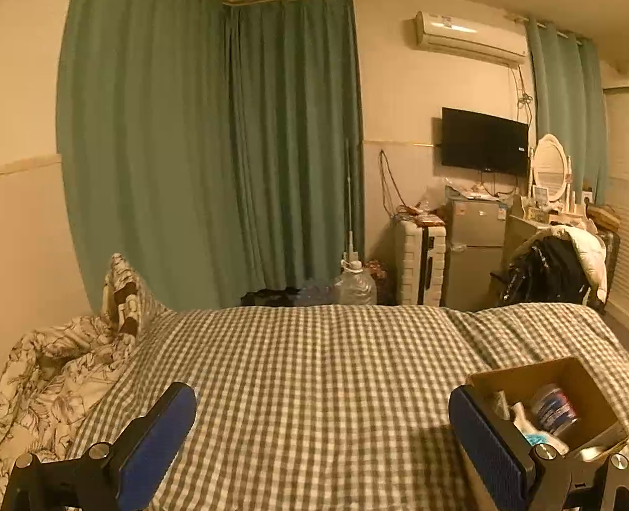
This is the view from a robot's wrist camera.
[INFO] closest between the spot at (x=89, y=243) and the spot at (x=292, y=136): the spot at (x=89, y=243)
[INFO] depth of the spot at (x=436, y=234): 1.78 meters
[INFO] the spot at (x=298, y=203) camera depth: 2.30 meters
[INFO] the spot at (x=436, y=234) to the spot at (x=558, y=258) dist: 0.81 meters
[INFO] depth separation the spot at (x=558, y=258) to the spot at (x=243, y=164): 1.14 meters
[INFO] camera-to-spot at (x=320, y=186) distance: 2.27 meters
